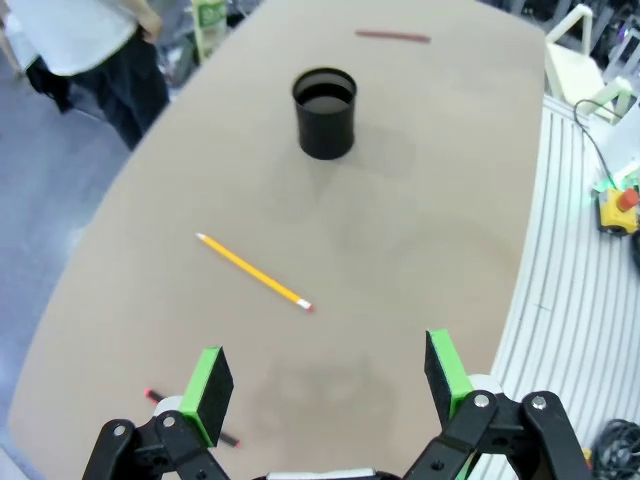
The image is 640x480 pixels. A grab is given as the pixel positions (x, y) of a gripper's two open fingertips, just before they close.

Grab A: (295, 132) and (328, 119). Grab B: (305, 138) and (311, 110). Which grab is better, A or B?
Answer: B

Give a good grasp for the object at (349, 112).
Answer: [[290, 124], [358, 124]]

